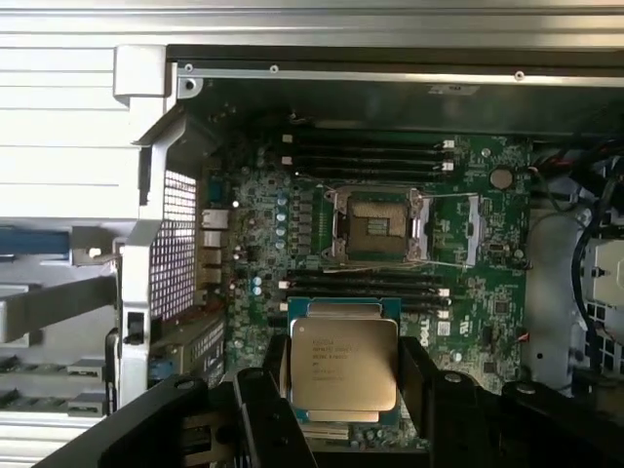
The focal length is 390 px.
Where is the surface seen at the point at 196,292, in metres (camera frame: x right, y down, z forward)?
(-0.103, 0.048, 0.344)

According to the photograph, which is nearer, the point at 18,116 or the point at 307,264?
the point at 307,264

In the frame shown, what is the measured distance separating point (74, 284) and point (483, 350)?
389 millimetres

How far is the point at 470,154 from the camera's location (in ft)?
1.198

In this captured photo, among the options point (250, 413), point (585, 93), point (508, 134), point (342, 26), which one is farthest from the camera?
point (342, 26)

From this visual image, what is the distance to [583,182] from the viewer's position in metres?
0.360

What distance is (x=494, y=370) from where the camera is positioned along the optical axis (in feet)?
1.203

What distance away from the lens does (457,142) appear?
14.38 inches

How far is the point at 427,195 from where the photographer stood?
36.1cm

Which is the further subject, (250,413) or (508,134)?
(508,134)

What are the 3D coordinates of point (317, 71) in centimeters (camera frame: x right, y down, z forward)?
(0.4, -9.6, 22.1)

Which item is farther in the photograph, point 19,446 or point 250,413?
point 19,446

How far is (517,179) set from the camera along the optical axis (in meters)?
0.363

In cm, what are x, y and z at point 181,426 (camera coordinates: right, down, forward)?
(-3.1, 4.5, 9.1)

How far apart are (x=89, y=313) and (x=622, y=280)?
0.480 metres

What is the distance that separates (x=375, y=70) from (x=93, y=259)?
1.080ft

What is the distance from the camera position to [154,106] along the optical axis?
22.7cm

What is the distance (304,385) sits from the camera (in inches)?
5.33

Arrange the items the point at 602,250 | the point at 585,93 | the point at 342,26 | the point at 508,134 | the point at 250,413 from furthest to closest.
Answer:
the point at 342,26
the point at 508,134
the point at 602,250
the point at 585,93
the point at 250,413

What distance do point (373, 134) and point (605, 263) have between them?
0.712 feet

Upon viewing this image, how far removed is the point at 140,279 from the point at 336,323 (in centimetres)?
14.3

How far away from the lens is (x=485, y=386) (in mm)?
368
